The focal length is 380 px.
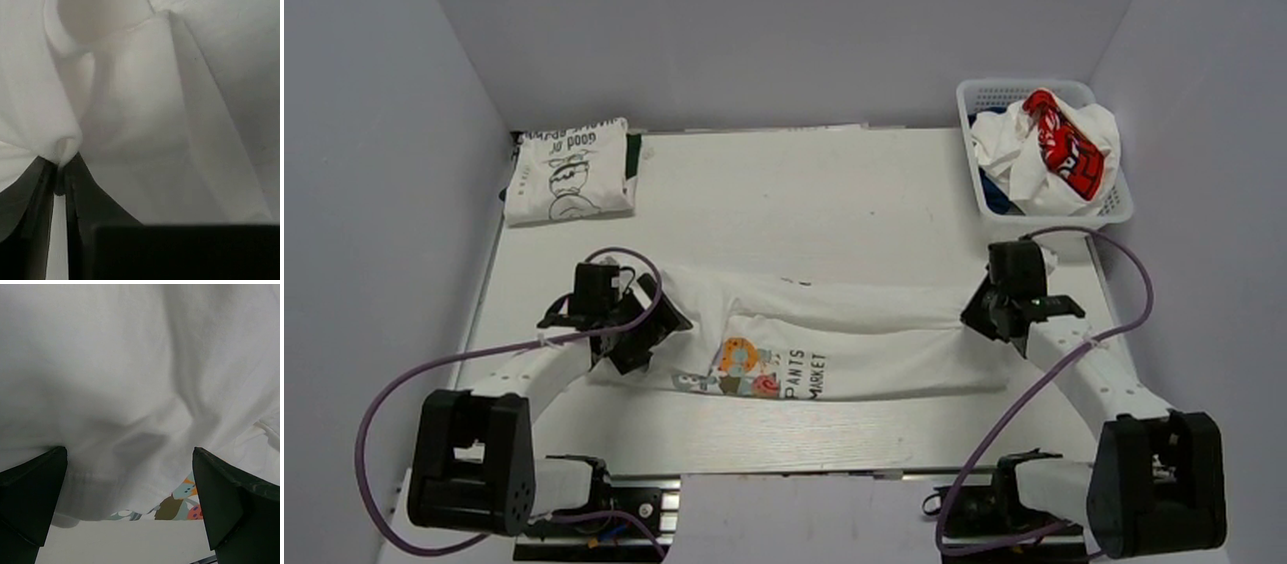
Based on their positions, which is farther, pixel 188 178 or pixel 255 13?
pixel 188 178

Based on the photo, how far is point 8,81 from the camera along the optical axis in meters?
0.180

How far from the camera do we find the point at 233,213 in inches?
7.93

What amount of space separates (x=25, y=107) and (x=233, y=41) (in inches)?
4.04

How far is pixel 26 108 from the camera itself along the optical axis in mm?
182

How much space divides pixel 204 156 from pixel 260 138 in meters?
0.027

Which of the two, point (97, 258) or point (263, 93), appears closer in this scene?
point (97, 258)

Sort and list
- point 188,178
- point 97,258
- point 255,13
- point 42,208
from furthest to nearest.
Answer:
point 188,178, point 255,13, point 42,208, point 97,258

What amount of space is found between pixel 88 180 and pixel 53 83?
0.272ft

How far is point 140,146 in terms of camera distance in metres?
0.190

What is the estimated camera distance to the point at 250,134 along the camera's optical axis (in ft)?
0.620

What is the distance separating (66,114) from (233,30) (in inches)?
3.34

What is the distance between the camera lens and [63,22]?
0.172 m

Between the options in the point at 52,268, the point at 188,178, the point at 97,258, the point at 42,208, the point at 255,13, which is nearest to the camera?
the point at 97,258

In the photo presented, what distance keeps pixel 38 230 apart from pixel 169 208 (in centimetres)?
11.8

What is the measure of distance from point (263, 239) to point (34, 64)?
159 mm

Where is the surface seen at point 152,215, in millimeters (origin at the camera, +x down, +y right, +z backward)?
(39, 6, -203)

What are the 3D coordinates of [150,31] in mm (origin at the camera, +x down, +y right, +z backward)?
(-50, 5, -175)

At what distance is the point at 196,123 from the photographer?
7.36 inches

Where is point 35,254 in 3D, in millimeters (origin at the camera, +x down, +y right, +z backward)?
(25, -23, -82)

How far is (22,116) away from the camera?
7.25 inches

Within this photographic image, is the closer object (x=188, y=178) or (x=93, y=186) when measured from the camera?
(x=93, y=186)

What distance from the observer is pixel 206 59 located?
179 mm
